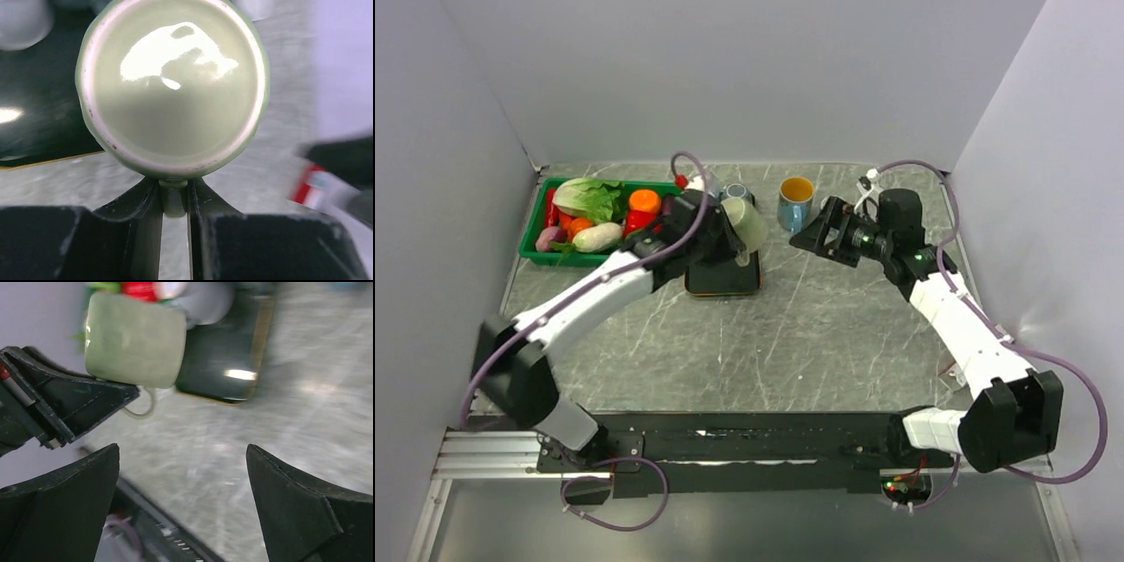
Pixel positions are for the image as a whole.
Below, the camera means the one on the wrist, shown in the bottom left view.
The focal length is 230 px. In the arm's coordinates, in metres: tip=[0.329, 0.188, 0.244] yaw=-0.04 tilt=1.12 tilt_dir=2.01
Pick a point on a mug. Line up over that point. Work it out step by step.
Mug: pixel (134, 340)
Where the gripper would land: (304, 440)
Offset right in the image ≈ -0.062 m
Offset up in the image ≈ 0.090 m
Image right, in the arm's axes = (cos(yaw), sin(yaw)) = (cos(-0.04), sin(-0.04)) = (0.999, -0.040)
Image up, in the arm's axes = (-sin(yaw), cos(yaw)) = (0.040, 0.999)
Move = offset right · image right + offset up · image up = -0.062 · (0.999, -0.040) + 0.090 · (0.040, 0.999) = (-0.058, 0.092) m
Target = tip + move = (0.329, 0.188) + (-0.058, 0.092) = (0.271, 0.280) m
Distance to move = √((-0.058)² + 0.092²) = 0.109 m
Lined up to begin with (within 0.02 m)? 0.109 ≥ 0.02, so no
